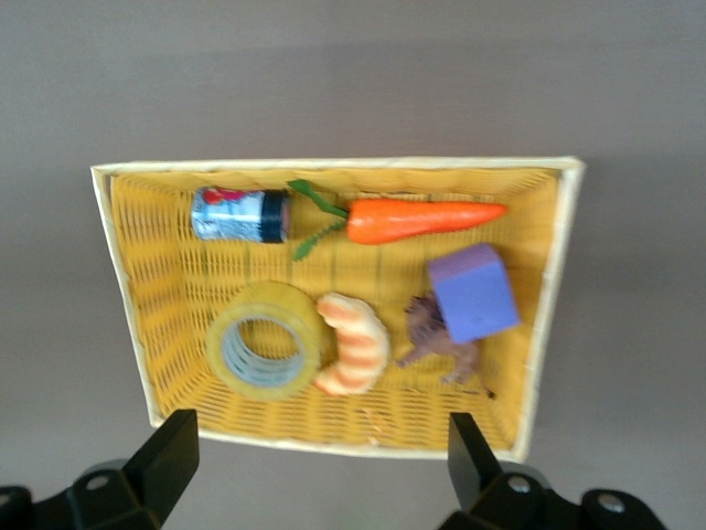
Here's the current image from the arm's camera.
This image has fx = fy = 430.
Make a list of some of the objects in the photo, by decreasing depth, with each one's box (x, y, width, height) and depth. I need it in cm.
- yellow wicker basket: [92, 158, 492, 302]; 44.5 cm
- yellow tape roll: [206, 282, 118, 119]; 43.9 cm
- toy shrimp: [313, 293, 78, 102]; 41.3 cm
- orange toy carrot: [288, 180, 219, 81]; 37.5 cm
- blue cylindrical container: [192, 187, 98, 56]; 36.8 cm
- blue foam block: [428, 243, 92, 100]; 35.9 cm

